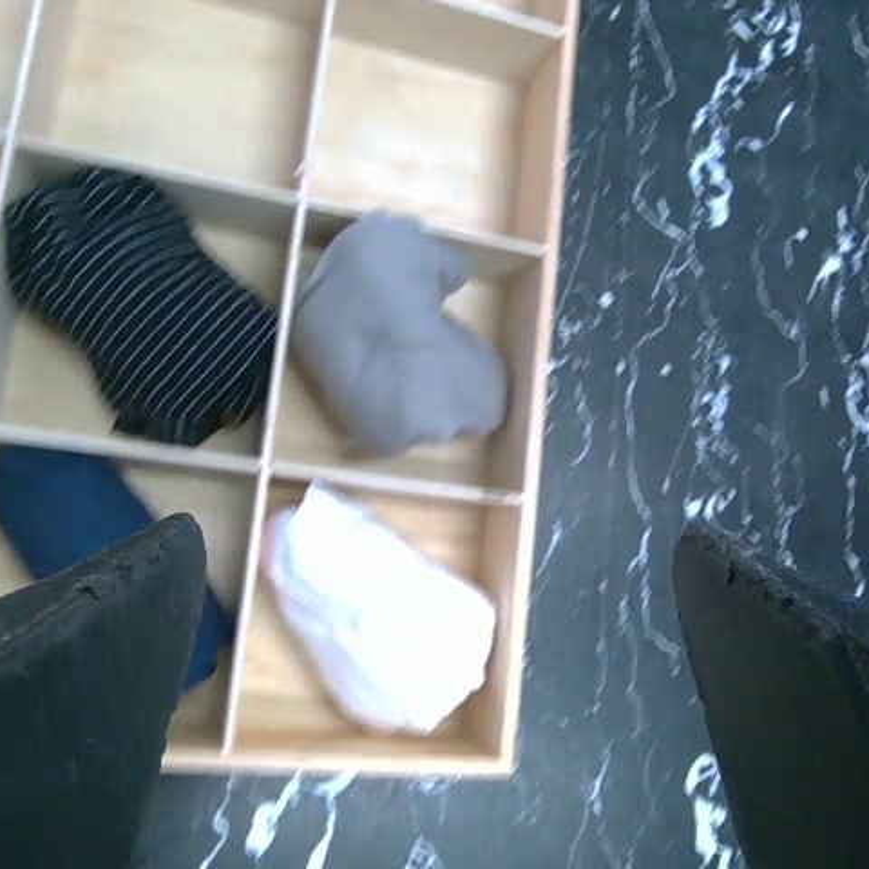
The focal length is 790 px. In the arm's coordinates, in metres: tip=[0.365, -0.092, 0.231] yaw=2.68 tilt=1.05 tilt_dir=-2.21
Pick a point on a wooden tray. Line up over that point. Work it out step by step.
Wooden tray: pixel (134, 85)
Where the gripper would land: (319, 546)
Error right in the image ≈ -0.082 m
Error up in the image ≈ 0.204 m
Image right, in the arm's axes = (cos(yaw), sin(yaw)) = (cos(2.68), sin(2.68)) = (-0.895, 0.445)
Image up, in the arm's axes = (-sin(yaw), cos(yaw)) = (-0.445, -0.895)
Move = error right × image right + error up × image up = -0.082 × (-0.895, 0.445) + 0.204 × (-0.445, -0.895) = (-0.017, -0.219) m
Goal = tip + move = (0.365, -0.092) + (-0.017, -0.219) = (0.348, -0.311) m
Length of the move = √((-0.017)² + (-0.219)²) = 0.220 m
Lined up to begin with (within 0.02 m)? 0.220 ≥ 0.02, so no
